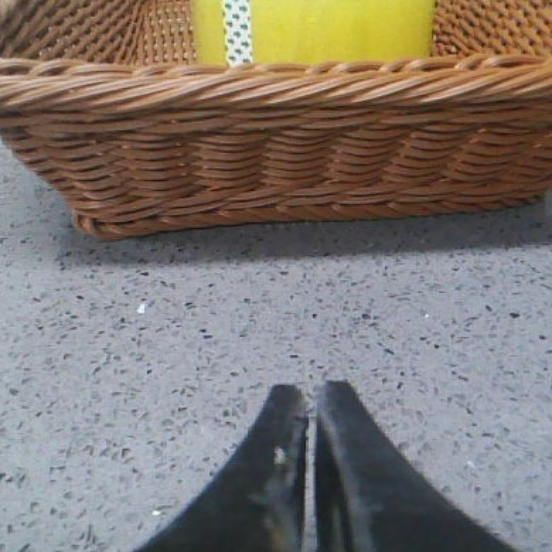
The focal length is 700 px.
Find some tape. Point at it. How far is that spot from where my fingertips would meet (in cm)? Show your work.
Where the fingertips would meet: at (304, 467), depth ≈ 11.6 cm
Tape: at (263, 10), depth ≈ 27.3 cm
Forward = object depth − fingertip depth = 27.3 − 11.6 = 15.7 cm
Right of the fingertips ≈ -1.6 cm
Down from the fingertips ≈ -13.4 cm
Straight-line distance = √(forward² + right² + down²) = √(15.7² + (-1.6)² + (-13.4)²) = 20.7 cm
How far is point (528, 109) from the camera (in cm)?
20.6
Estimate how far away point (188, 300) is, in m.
0.22
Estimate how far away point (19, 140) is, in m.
0.21
